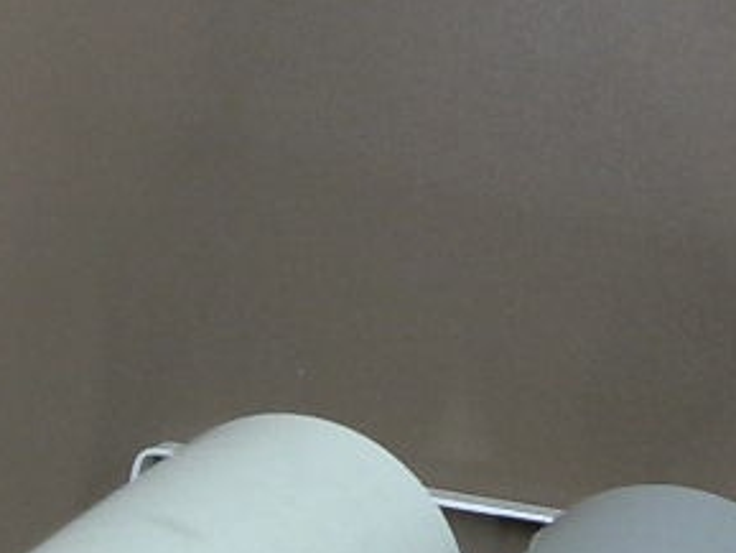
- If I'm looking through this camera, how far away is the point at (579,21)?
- 323 mm
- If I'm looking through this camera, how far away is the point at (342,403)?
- 327 mm
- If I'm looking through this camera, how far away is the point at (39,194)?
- 336 mm
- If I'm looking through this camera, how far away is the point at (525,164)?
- 323 mm
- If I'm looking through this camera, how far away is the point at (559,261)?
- 322 mm
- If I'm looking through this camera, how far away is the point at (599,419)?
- 320 mm
